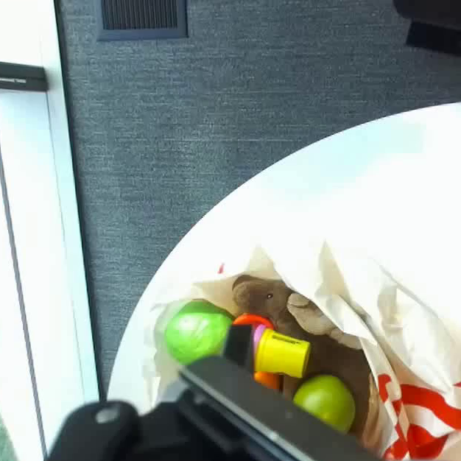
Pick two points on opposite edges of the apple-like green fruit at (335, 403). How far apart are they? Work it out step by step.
True size ≈ 6.3 cm
Opposite edges: (303, 383), (354, 415)
Size in pixels = √((354 - 303)² + (415 - 383)²) = 60 px
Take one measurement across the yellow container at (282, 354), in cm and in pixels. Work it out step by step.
True size ≈ 3.8 cm
Opposite edges: (279, 372), (284, 335)
Size in pixels = √((284 - 279)² + (372 - 335)²) = 37 px
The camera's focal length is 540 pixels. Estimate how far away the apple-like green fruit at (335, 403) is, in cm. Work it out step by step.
Distance from the camera = focal length · true size / size in pixels = 540 · 6.3 / 60 = 56.7 cm
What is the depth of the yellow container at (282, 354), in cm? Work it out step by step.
Distance from the camera = focal length · true size / size in pixels = 540 · 3.8 / 37 = 55.5 cm
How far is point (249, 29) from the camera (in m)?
1.271
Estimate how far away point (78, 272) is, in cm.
153.3
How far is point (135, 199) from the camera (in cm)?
146.3
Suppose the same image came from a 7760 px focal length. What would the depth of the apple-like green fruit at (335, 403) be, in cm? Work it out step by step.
Distance from the camera = focal length · true size / size in pixels = 7760 · 6.3 / 60 = 814.8 cm
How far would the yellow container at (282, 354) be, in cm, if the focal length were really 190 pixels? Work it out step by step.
Distance from the camera = focal length · true size / size in pixels = 190 · 3.8 / 37 = 19.5 cm
